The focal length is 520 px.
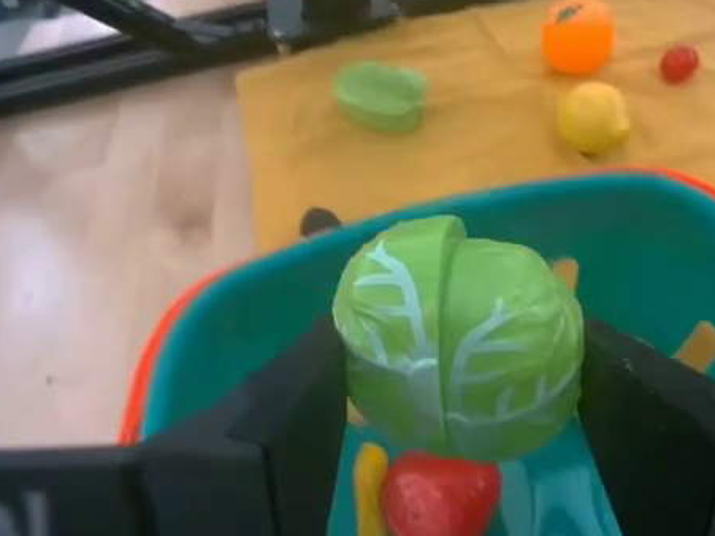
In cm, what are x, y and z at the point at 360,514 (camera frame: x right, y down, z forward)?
(0.2, 10.8, 22.7)

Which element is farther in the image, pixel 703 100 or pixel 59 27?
pixel 59 27

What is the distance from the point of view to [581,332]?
92mm

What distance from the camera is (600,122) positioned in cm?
30.7

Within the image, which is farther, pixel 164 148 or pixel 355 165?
pixel 164 148

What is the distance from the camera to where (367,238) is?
0.650 ft

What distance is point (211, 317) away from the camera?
20.1 centimetres

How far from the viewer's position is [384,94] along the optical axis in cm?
36.2

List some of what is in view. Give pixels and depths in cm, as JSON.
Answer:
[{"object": "green cabbage", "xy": [458, 359], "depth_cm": 9.9}, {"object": "strawberry", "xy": [438, 498], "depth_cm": 19.2}]

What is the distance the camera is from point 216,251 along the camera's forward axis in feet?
1.157

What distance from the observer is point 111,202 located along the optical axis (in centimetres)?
40.5

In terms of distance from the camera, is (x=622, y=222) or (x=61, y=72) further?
(x=61, y=72)

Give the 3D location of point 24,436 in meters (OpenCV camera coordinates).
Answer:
(-0.176, 0.090, 0.295)

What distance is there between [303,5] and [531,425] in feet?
1.490

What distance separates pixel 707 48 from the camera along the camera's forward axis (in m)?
0.368

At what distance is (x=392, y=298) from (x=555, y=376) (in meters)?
0.036

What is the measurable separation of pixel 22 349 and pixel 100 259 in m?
0.072

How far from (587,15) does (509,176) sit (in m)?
0.134
